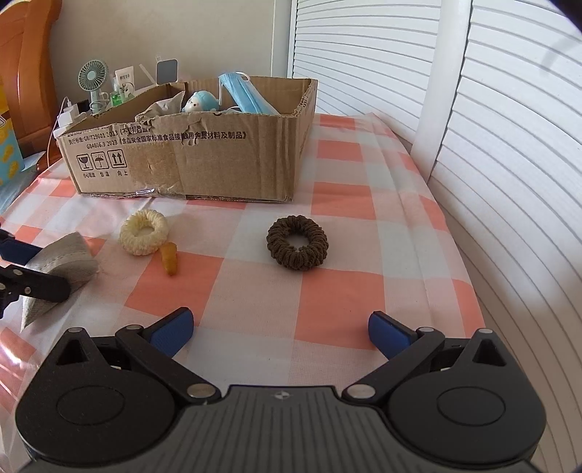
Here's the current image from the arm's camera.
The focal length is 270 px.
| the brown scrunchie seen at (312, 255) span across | 1.6 in |
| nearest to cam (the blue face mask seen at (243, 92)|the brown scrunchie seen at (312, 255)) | the brown scrunchie |
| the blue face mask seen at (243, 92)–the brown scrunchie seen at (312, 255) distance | 9.3 in |
